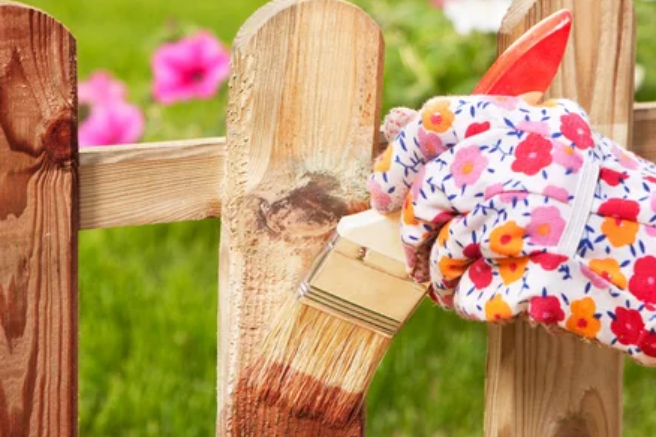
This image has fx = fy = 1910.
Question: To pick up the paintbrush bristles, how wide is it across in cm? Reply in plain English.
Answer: The paintbrush bristles has a width of 5cm.

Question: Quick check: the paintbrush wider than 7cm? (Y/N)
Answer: N

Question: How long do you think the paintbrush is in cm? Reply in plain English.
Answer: Physically, the paintbrush is about 21cm in length.

